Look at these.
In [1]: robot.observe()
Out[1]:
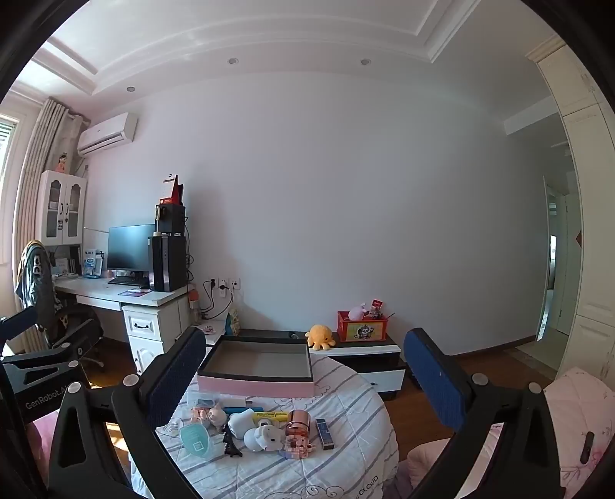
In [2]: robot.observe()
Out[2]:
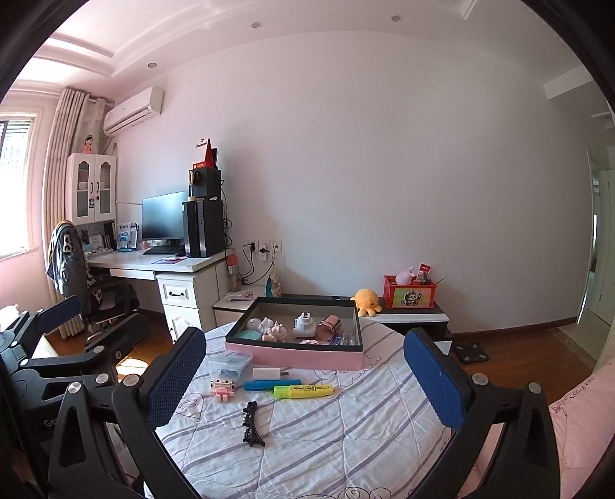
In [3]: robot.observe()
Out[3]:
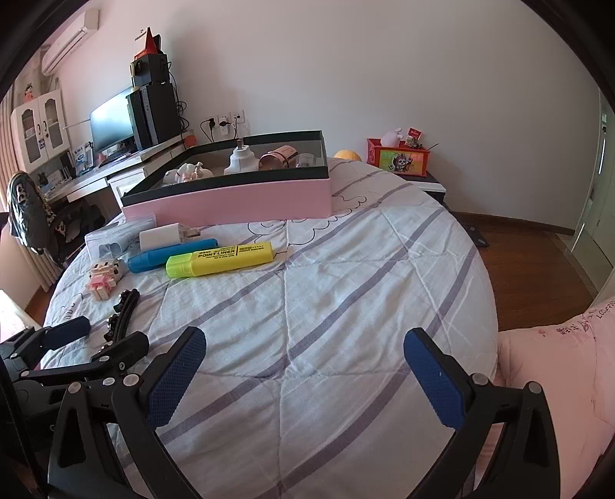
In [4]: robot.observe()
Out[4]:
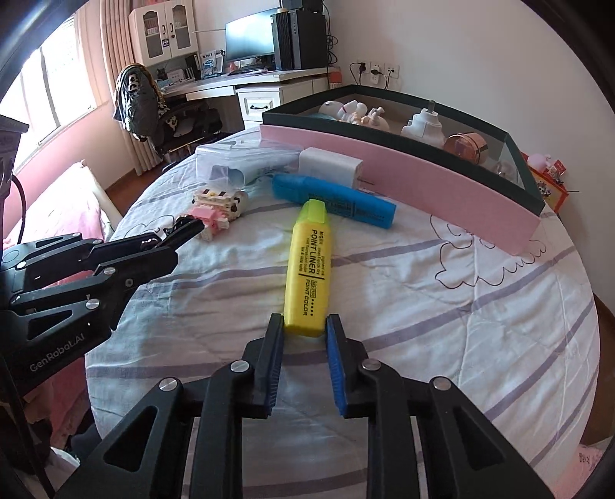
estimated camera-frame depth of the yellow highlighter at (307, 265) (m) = 0.13
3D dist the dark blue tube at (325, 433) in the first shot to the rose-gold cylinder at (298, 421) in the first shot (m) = 0.06
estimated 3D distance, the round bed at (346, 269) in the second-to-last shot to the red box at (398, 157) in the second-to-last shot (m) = 1.18
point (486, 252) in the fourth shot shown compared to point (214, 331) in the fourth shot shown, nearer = point (214, 331) in the fourth shot shown
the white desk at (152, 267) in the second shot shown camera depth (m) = 1.27
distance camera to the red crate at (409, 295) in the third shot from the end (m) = 1.38
